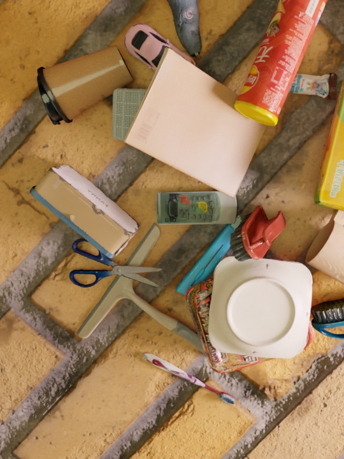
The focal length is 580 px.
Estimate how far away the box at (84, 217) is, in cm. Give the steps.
Edges: (43, 176), (127, 244)
Real size across the line of sight ≈ 17.6 cm
Size in pixels = √((127 - 43)² + (244 - 176)²) = 108 px
Distance = focal length · real size / size in pixels = 580 · 17.6 / 108 = 94.5 cm
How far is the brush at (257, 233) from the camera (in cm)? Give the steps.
Edges: (279, 211), (244, 260)
Real size across the line of sight ≈ 9.6 cm
Size in pixels = √((279 - 244)² + (260 - 211)²) = 60 px
Distance = focal length · real size / size in pixels = 580 · 9.6 / 60 = 92.8 cm
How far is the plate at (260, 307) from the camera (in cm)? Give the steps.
Edges: (209, 307), (311, 307)
Real size across the line of sight ≈ 16.3 cm
Size in pixels = 311 - 209 = 102 px
Distance = focal length · real size / size in pixels = 580 · 16.3 / 102 = 92.7 cm
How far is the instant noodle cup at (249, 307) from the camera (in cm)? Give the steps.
Edges: (186, 298), (312, 298)
Real size across the line of sight ≈ 21.4 cm
Size in pixels = 312 - 186 = 126 px
Distance = focal length · real size / size in pixels = 580 · 21.4 / 126 = 98.5 cm
